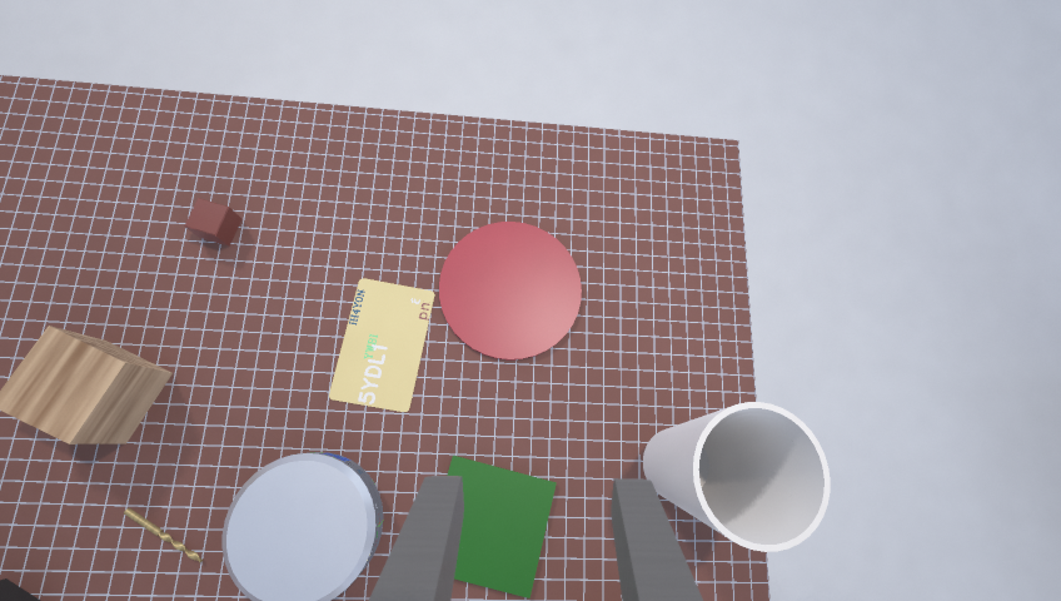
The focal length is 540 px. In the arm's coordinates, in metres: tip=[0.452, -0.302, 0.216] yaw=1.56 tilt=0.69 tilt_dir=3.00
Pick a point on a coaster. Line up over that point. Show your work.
Coaster: at (509, 291)
Spot straight below the gripper: (493, 453)
Gap right in the picture ≈ 0.008 m
Gap up in the picture ≈ 0.112 m
Picture right, in the arm's axes = (cos(yaw), sin(yaw)) = (cos(1.56), sin(1.56)) = (0.011, 1.000)
Picture up, in the arm's axes = (-sin(yaw), cos(yaw)) = (-1.000, 0.011)
Move = gap right * picture right + gap up * picture up = 0.008 * (0.011, 1.000) + 0.112 * (-1.000, 0.011) = (-0.112, 0.009) m
New position = tip + move = (0.452, -0.302) + (-0.112, 0.009) = (0.340, -0.293) m
Length of the move = sqrt((-0.112)^2 + 0.009^2) = 0.112 m
Already lined up (within 0.02 m)? 0.112 >= 0.02, so no
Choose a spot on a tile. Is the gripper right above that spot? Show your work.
Tile: at (501, 526)
Spot straight below the gripper: (493, 453)
Gap right in the picture ≈ 0.005 m
Gap up in the picture ≈ -0.045 m
Picture right, in the arm's axes = (cos(yaw), sin(yaw)) = (cos(1.56), sin(1.56)) = (0.011, 1.000)
Picture up, in the arm's axes = (-sin(yaw), cos(yaw)) = (-1.000, 0.011)
Move = gap right * picture right + gap up * picture up = 0.005 * (0.011, 1.000) + (-0.045) * (-1.000, 0.011) = (0.045, 0.005) m
New position = tip + move = (0.452, -0.302) + (0.045, 0.005) = (0.497, -0.297) m
Length of the move = sqrt(0.045^2 + 0.005^2) = 0.045 m
Lined up (within 0.02 m)? 0.045 >= 0.02, so no
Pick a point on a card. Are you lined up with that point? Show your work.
Card: at (382, 346)
Spot straight below the gripper: (493, 453)
Gap right in the picture ≈ -0.080 m
Gap up in the picture ≈ 0.070 m
Picture right, in the arm's axes = (cos(yaw), sin(yaw)) = (cos(1.56), sin(1.56)) = (0.011, 1.000)
Picture up, in the arm's axes = (-sin(yaw), cos(yaw)) = (-1.000, 0.011)
Move = gap right * picture right + gap up * picture up = -0.080 * (0.011, 1.000) + 0.070 * (-1.000, 0.011) = (-0.071, -0.079) m
New position = tip + move = (0.452, -0.302) + (-0.071, -0.079) = (0.381, -0.381) m
Length of the move = sqrt((-0.071)^2 + (-0.079)^2) = 0.106 m
Lined up (within 0.02 m)? 0.106 >= 0.02, so no
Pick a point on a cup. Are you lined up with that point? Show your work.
Cup: at (743, 473)
Spot straight below the gripper: (493, 453)
Gap right in the picture ≈ 0.151 m
Gap up in the picture ≈ -0.008 m
Picture right, in the arm's axes = (cos(yaw), sin(yaw)) = (cos(1.56), sin(1.56)) = (0.011, 1.000)
Picture up, in the arm's axes = (-sin(yaw), cos(yaw)) = (-1.000, 0.011)
Move = gap right * picture right + gap up * picture up = 0.151 * (0.011, 1.000) + (-0.008) * (-1.000, 0.011) = (0.010, 0.151) m
New position = tip + move = (0.452, -0.302) + (0.010, 0.151) = (0.462, -0.151) m
Length of the move = sqrt(0.010^2 + 0.151^2) = 0.151 m
Lined up (within 0.02 m)? 0.151 >= 0.02, so no
